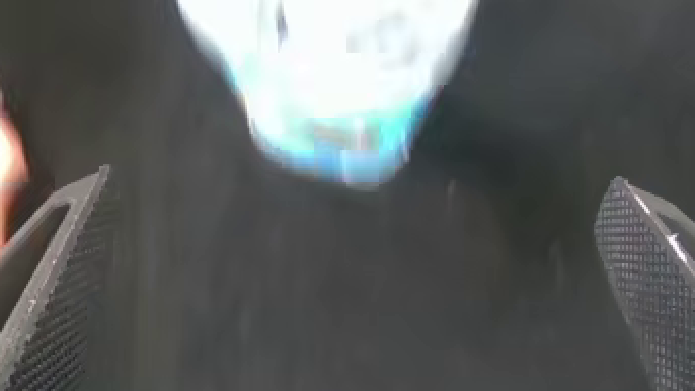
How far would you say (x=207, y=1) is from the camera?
122 mm

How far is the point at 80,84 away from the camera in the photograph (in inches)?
9.64

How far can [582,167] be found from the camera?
23.9 centimetres

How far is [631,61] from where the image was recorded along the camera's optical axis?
24.6 centimetres

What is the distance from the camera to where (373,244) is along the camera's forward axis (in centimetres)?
23.5

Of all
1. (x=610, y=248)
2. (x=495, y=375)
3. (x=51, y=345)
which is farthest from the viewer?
(x=495, y=375)

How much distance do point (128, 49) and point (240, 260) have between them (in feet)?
0.298

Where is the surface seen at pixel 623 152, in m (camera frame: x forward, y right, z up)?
(0.240, 0.097, 0.015)

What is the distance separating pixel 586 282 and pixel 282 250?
0.107 meters

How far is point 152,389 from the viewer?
8.94 inches

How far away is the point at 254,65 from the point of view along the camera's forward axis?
13.5cm

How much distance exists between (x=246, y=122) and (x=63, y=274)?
5.93 inches

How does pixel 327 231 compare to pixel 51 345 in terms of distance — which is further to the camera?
pixel 327 231

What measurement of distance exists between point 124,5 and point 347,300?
14.0cm

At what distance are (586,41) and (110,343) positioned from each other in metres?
0.204

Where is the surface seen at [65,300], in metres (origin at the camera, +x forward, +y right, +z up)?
(0.098, -0.043, -0.016)

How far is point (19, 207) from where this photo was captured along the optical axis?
0.776 feet

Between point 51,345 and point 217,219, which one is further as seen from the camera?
point 217,219

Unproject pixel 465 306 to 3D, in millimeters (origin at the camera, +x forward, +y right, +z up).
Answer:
(232, 41, -39)

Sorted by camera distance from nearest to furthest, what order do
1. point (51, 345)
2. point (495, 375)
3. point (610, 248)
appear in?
point (51, 345), point (610, 248), point (495, 375)

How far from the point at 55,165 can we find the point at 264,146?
0.258ft

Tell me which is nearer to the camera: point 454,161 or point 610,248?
point 610,248

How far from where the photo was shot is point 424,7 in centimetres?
12.2
